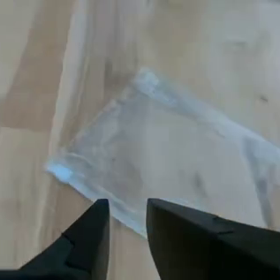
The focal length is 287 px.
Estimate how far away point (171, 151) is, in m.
0.25
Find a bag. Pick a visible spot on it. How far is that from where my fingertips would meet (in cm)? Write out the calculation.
Where the fingertips would meet: pixel (127, 209), depth ≈ 10.9 cm
Bag: pixel (169, 163), depth ≈ 24.6 cm
Forward = object depth - fingertip depth = 24.6 - 10.9 = 13.7 cm
Right of the fingertips ≈ 5.0 cm
Down from the fingertips ≈ -1.6 cm
Distance = sqrt(forward^2 + right^2 + down^2) = sqrt(13.7^2 + 5.0^2 + (-1.6)^2) = 14.7 cm
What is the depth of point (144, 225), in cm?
21.2
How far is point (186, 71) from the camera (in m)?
0.32
